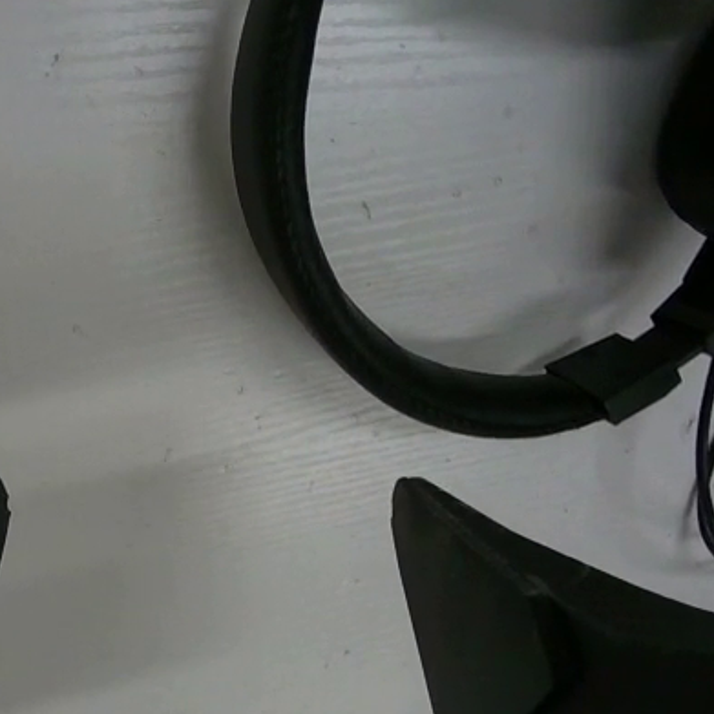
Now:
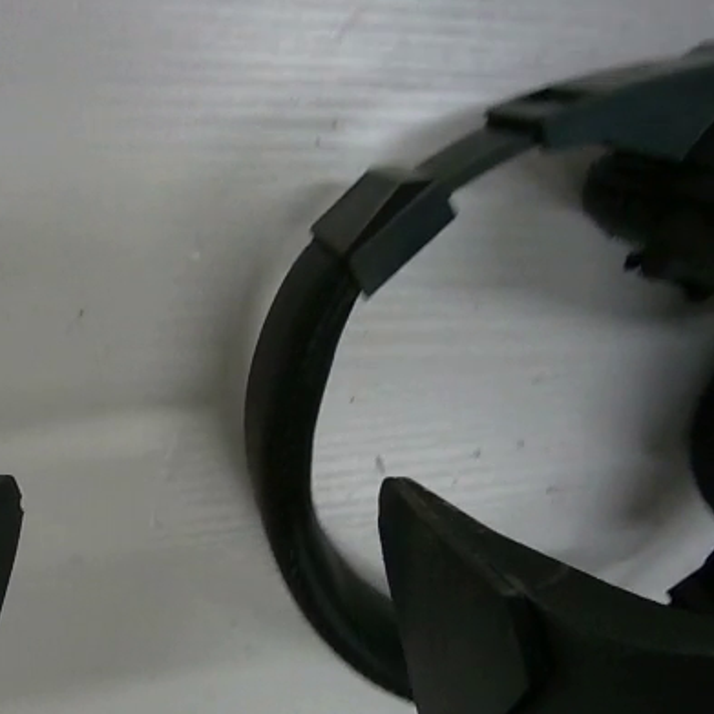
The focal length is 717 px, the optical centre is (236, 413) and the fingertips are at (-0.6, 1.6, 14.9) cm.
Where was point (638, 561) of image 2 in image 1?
[619, 305]
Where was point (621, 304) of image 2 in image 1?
[578, 26]
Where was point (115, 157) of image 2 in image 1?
out of view
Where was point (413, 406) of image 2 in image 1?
[390, 144]
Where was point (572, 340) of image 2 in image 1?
[535, 68]
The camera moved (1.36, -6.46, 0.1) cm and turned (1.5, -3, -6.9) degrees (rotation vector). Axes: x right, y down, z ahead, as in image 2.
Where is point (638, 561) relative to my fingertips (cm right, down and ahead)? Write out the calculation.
Match in image 1: (619, 305)
Lens distortion: small
Corrected for the turn = (619, 305) rotated by (-1.5, 3, 6.9) degrees = (677, 371)
Parallax in y = 371 − 561 = -190 px
Pixels from centre = 371 − 413 = -42 px
Depth = (focal length × move down − pixels from centre × move ahead) ÷ parallax = (717 × (-6.46) − (-42) × 0.1) ÷ (-190) = (-4631.82 − (-4.2)) ÷ (-190) = -4627.62 ÷ (-190) = 24.4 cm
Right of the camera = (x − centre x) × depth ÷ focal length = (638 − 236) × 24.4 ÷ 717 = 13.7 cm
Down from the camera = (y − centre y) × depth ÷ focal length = (561 − 413) × 24.4 ÷ 717 = 5.0 cm
Offset = (right, down, depth) − fingertips = (13.7, 5.0, 24.4) − (-0.6, 1.6, 14.9) = (14.3, 3.4, 9.5) cm
Between the fingers? no
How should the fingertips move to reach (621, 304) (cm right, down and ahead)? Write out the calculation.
Match in image 1: (578, 26)
Lens distortion: small
Corrected for the turn = (578, 26) rotated by (-1.5, 3, 6.9) degrees = (665, 86)
Parallax in y = 86 − 304 = -218 px
Pixels from centre = 86 − 413 = -327 px
Depth = (focal length × move down − pixels from centre × move ahead) ÷ parallax = (717 × (-6.46) − (-327) × 0.1) ÷ (-218) = (-4631.82 − (-32.7)) ÷ (-218) = -4599.12 ÷ (-218) = 21.1 cm
Right of the camera ≈ 11.5 cm
Down from the camera ≈ -3.3 cm
Offset = (right, down, depth) − fingertips = (11.5, -3.3, 21.1) − (-0.6, 1.6, 14.9) = (12.1, -4.9, 6.2) cm
Between the fingers? no
